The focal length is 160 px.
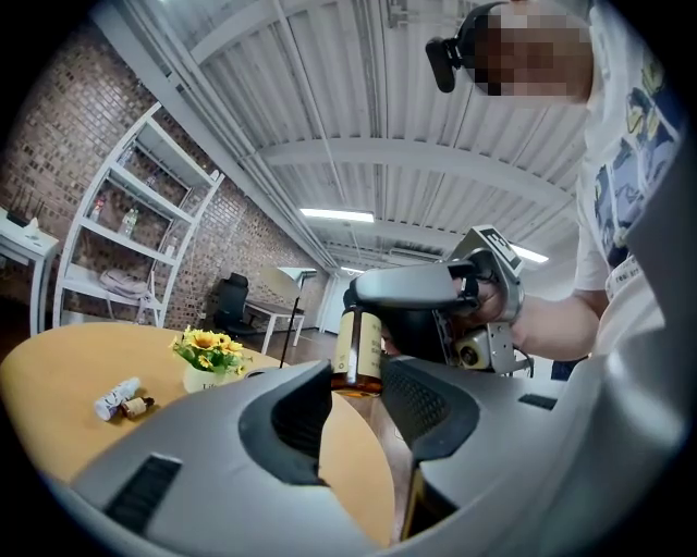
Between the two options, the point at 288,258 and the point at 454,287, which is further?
the point at 288,258

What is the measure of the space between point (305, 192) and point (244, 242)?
4.746ft

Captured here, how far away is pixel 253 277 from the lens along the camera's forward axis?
2.835m

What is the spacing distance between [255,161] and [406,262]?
3.743 m

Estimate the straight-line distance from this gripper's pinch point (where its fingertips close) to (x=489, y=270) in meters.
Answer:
0.129

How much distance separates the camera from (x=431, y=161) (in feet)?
4.815

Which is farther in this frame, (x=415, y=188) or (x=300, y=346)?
(x=300, y=346)

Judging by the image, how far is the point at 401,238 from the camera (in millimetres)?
2991

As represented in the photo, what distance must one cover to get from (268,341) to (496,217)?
422.1 centimetres

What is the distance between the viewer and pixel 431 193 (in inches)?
85.87

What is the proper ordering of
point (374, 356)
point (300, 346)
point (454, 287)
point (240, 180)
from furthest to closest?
point (300, 346) > point (240, 180) > point (454, 287) > point (374, 356)

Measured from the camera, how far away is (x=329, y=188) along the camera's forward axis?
2.683 meters

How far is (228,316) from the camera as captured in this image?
1.761 metres

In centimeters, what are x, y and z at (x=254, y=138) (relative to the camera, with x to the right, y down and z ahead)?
(-146.0, -201.8, 182.8)

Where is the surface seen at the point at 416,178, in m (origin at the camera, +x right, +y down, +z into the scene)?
(0.900, -1.320, 2.030)

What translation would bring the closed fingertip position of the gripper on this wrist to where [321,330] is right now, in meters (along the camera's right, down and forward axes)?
(-1.086, 1.988, 5.537)

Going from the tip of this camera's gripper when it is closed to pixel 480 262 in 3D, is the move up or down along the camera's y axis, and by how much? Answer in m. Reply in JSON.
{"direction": "up", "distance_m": 0.063}

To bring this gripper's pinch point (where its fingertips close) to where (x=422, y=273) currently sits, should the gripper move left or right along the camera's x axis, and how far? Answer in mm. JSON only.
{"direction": "right", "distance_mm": 44}

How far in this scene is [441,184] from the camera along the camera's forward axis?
1.965m

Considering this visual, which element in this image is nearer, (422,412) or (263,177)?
(422,412)

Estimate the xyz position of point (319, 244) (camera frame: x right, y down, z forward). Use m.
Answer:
(-0.837, -0.753, 4.173)

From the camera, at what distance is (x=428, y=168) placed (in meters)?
1.533

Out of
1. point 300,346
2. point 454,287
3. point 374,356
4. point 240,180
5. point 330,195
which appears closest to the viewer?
point 374,356

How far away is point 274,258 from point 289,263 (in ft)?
1.846

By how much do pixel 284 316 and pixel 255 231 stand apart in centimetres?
161.3

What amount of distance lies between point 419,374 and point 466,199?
9.331 feet

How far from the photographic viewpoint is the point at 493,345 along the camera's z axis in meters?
0.101
